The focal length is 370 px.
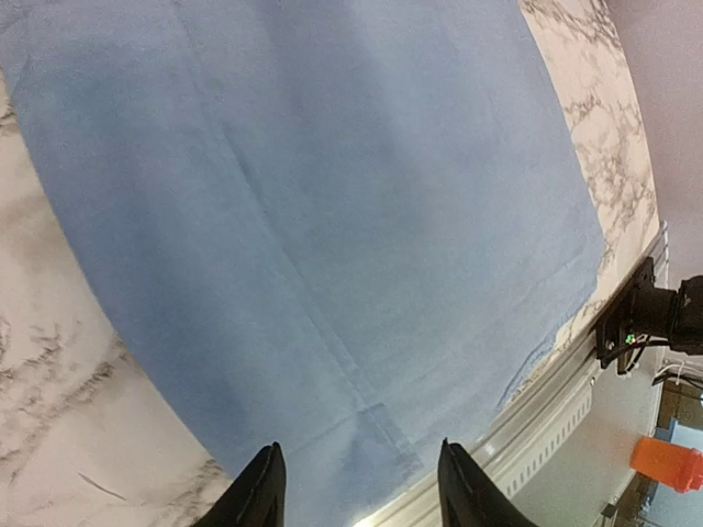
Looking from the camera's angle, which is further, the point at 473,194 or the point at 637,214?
the point at 637,214

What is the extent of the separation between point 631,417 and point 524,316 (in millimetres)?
439

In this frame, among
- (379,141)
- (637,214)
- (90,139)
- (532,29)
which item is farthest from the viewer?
(637,214)

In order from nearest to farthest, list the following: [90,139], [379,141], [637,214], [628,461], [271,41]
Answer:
[90,139] → [271,41] → [379,141] → [637,214] → [628,461]

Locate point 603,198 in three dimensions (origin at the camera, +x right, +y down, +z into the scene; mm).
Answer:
(262, -78, 332)

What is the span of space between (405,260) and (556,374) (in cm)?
21.9

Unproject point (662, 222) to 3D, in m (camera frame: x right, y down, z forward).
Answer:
(0.496, -0.079, 0.460)

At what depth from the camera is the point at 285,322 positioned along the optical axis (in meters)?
0.181

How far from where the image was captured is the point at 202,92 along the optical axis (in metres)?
0.147

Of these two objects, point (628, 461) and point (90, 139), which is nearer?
point (90, 139)

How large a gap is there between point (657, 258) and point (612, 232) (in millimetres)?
212

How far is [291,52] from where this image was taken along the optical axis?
16.7 centimetres

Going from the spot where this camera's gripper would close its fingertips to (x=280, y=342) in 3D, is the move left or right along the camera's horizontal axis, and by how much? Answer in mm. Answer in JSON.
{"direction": "left", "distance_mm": 40}

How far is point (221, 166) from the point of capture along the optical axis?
157 millimetres

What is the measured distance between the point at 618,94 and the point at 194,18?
474 millimetres

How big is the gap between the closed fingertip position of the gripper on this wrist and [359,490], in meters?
0.151

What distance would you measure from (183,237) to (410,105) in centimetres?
14.7

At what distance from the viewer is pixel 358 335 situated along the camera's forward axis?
0.664 ft

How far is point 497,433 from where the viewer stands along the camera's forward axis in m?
0.277

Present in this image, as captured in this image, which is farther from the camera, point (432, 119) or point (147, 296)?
point (432, 119)

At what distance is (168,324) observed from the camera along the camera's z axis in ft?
0.495

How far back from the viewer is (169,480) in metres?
0.156

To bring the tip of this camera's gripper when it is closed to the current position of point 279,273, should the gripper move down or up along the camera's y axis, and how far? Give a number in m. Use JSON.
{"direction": "up", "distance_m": 0.052}

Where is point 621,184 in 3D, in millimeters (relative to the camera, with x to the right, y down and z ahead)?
(311, -102, 356)

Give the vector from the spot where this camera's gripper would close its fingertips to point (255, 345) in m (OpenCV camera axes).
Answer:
(-0.051, -0.017, 0.082)

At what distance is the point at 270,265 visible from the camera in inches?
6.88

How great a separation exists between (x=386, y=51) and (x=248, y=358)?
0.188 m
